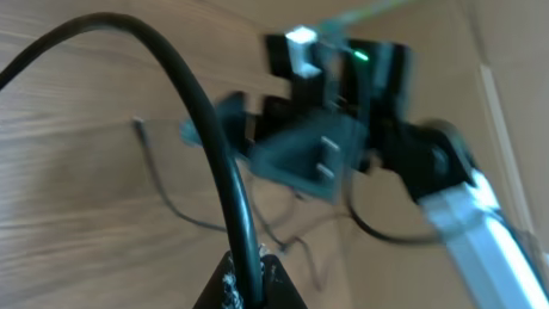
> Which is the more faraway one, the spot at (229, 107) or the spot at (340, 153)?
The spot at (229, 107) is the farther one.
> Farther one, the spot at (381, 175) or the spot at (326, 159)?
I'd go with the spot at (381, 175).
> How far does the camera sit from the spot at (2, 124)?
Close to 41.0 centimeters.
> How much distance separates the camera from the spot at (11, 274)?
Somewhere near 39.1 centimeters.
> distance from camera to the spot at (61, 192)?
It's 45.2 centimeters away.
